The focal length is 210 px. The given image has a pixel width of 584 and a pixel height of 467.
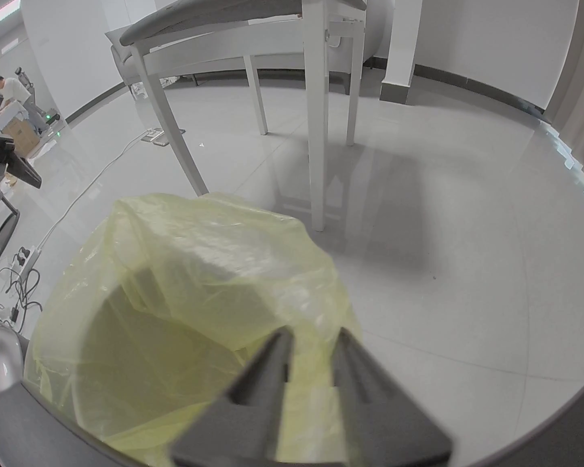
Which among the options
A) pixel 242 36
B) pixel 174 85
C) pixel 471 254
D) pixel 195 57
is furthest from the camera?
pixel 174 85

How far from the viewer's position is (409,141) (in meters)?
0.650

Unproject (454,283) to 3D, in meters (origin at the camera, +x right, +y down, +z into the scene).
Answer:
(0.332, 0.109, 0.356)

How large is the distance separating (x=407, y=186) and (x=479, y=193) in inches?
9.61

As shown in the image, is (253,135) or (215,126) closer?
(253,135)

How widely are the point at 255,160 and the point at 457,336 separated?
70.9 centimetres

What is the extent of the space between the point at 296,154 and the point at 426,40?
1.432 meters

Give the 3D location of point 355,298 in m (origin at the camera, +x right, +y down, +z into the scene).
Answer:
(0.117, 0.123, 0.377)

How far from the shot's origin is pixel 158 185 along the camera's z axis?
656 millimetres

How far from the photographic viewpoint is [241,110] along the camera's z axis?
0.935 m

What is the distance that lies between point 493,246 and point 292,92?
1.152 meters

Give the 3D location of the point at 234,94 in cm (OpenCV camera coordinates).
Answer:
(-36.4, -83.6, 110.5)

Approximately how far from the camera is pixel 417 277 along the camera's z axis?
37.8cm

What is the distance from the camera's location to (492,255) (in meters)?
0.369

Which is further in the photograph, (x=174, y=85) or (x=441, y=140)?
(x=174, y=85)

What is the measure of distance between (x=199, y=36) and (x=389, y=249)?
0.510 metres

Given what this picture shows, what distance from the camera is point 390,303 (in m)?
0.359

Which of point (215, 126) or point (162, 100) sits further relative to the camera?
point (215, 126)

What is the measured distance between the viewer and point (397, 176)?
55.0 centimetres

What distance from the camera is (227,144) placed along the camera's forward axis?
750mm

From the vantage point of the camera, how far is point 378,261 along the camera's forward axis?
0.413 meters

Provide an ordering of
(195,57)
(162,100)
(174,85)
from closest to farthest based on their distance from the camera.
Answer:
(195,57), (162,100), (174,85)

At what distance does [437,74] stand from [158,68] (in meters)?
1.758
